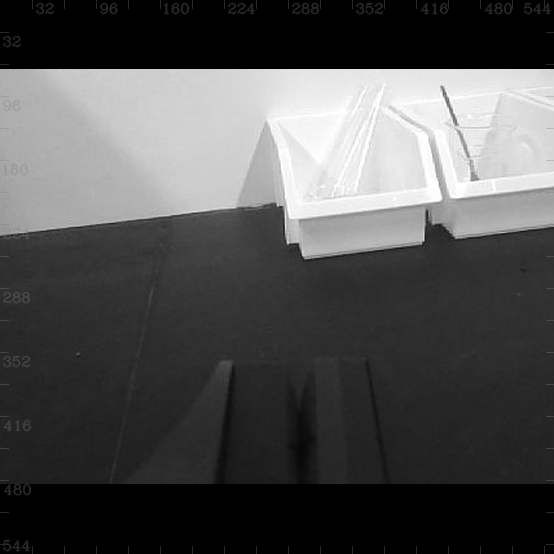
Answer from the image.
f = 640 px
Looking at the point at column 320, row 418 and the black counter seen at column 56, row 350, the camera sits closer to the point at column 320, row 418.
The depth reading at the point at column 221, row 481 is 8.5 cm.
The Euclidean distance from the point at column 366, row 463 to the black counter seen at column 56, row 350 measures 48.2 cm.
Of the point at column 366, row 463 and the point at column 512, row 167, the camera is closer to the point at column 366, row 463.
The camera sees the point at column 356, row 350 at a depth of 48.4 cm.
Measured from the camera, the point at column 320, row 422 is 9.6 cm away.
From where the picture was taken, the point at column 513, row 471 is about 35.3 cm away.
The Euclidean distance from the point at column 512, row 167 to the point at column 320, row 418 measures 73.8 cm.
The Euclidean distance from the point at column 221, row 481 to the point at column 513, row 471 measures 31.0 cm.
